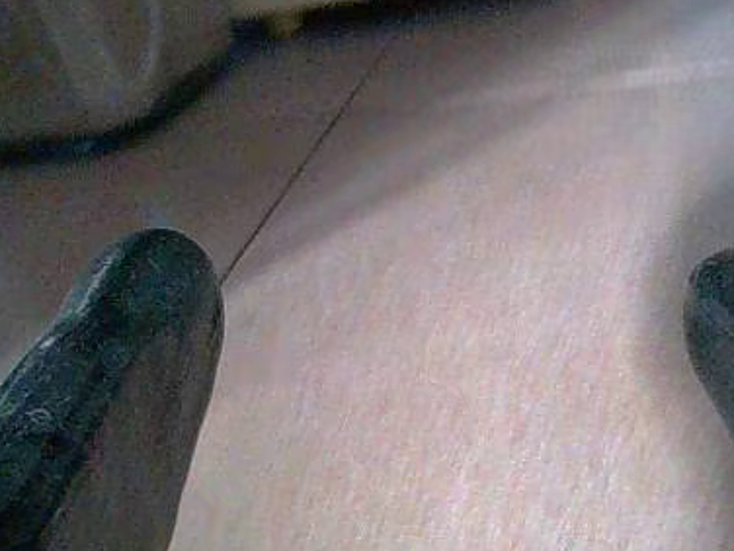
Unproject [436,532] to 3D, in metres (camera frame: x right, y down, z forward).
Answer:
(0.012, 0.043, 0.134)

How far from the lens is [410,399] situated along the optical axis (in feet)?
0.537

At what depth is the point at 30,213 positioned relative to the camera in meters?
0.306

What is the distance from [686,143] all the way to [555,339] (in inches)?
3.73

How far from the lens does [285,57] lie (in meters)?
0.391

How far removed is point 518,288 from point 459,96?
0.130 m

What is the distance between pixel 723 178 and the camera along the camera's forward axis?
0.670 ft

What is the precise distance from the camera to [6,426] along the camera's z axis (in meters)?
0.066

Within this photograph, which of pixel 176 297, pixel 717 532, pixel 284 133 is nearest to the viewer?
pixel 176 297

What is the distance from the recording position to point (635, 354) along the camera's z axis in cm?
15.7

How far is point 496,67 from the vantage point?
31.2 centimetres

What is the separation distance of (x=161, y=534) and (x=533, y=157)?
185 mm

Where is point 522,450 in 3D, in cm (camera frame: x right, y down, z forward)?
(2.9, 3.2, 14.4)

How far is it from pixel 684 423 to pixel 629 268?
5.1cm

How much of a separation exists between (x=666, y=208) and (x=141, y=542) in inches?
6.42

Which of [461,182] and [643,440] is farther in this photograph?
[461,182]

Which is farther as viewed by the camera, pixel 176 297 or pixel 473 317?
pixel 473 317

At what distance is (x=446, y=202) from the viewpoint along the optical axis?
232 millimetres

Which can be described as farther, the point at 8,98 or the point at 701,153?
the point at 8,98

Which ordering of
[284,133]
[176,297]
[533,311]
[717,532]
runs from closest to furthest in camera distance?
1. [176,297]
2. [717,532]
3. [533,311]
4. [284,133]

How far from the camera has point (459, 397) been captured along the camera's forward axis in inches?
6.31

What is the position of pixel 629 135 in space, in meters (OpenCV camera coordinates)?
(0.081, -0.043, 0.238)

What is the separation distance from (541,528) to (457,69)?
22.9 cm
